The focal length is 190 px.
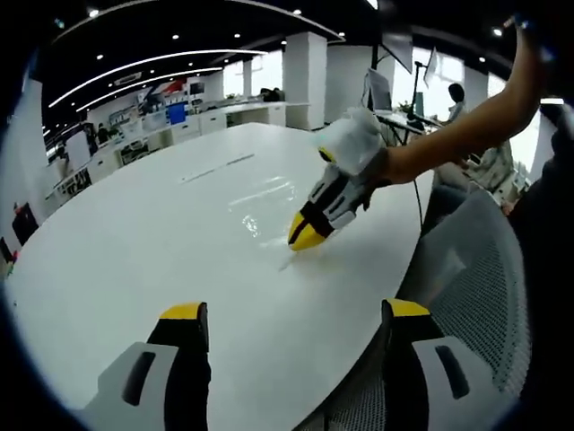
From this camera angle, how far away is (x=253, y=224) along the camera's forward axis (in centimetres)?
35.0

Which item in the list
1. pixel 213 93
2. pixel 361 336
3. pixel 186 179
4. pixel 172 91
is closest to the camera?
pixel 361 336

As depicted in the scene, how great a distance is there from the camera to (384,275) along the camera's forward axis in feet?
0.845

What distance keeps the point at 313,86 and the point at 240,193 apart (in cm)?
449.1

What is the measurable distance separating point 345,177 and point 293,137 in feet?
2.328

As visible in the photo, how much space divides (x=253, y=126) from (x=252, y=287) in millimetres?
1179

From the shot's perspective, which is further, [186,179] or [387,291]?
[186,179]

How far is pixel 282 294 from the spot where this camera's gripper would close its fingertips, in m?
0.125

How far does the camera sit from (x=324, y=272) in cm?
26.7

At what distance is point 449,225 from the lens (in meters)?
0.246

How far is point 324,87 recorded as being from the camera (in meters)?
3.943

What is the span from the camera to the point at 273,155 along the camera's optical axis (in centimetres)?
65.6

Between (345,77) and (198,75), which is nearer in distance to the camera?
(345,77)

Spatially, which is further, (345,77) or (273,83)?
(273,83)

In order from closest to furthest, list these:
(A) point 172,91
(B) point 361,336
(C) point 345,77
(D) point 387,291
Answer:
(B) point 361,336 → (D) point 387,291 → (C) point 345,77 → (A) point 172,91

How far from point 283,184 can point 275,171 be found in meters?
0.082

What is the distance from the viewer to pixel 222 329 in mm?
192

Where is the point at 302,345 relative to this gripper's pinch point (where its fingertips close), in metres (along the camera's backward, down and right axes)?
(-0.056, 0.096, 0.015)

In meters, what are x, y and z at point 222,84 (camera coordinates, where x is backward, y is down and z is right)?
(-5.586, -4.991, -2.625)

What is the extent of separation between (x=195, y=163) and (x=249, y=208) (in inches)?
15.34

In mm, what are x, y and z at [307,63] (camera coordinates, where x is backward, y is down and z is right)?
(-3333, -3543, 349)

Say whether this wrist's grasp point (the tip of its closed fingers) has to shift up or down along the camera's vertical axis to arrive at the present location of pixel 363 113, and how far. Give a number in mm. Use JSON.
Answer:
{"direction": "up", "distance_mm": 163}

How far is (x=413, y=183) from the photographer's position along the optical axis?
0.519 m

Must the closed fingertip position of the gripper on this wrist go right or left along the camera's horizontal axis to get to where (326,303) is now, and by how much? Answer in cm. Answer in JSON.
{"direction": "right", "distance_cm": 4.6}

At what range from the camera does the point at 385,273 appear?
0.260 metres

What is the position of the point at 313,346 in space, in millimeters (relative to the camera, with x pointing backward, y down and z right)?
(-180, 148, 24)

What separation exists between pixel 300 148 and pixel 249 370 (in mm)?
724
